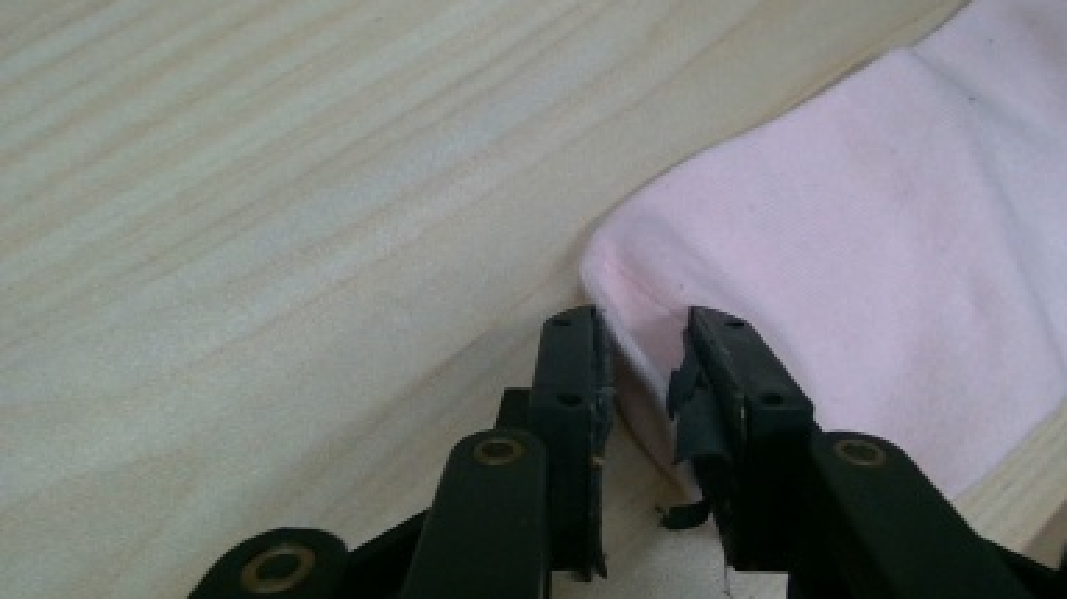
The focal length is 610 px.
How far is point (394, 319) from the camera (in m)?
0.111
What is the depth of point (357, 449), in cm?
10.6
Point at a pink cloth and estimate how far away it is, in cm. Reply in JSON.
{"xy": [931, 224], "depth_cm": 13.0}
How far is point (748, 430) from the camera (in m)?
0.073
